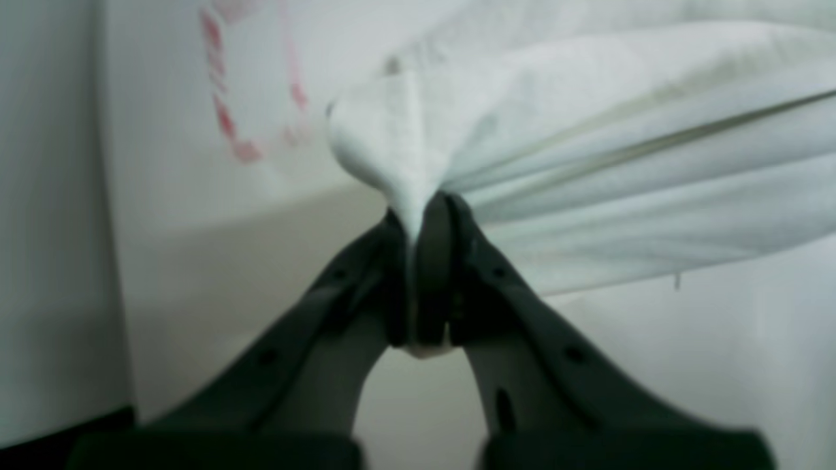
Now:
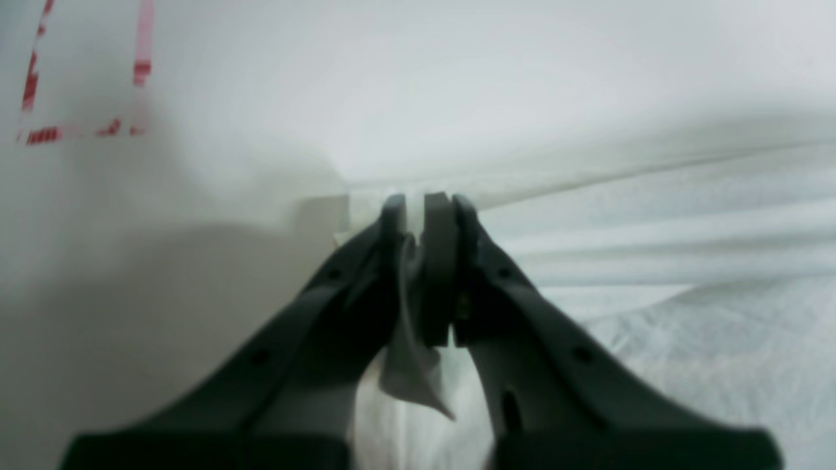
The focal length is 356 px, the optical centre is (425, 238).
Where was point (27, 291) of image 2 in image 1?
[262, 250]
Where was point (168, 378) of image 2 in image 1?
hidden
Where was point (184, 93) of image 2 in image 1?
[326, 99]
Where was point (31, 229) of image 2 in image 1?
[254, 212]
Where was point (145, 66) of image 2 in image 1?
[296, 89]
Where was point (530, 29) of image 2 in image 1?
out of view
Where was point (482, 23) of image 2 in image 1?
out of view
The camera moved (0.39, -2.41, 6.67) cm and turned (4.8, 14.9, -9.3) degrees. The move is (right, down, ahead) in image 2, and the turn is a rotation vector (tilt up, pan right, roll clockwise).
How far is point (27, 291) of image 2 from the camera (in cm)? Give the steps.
Same point in image 1: (262, 250)
Lens distortion: too large to triangulate
Estimated depth ≈ 19.0 cm
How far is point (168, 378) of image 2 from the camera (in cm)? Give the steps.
Same point in image 1: hidden, so can't triangulate
Estimated depth ≈ 17.7 cm
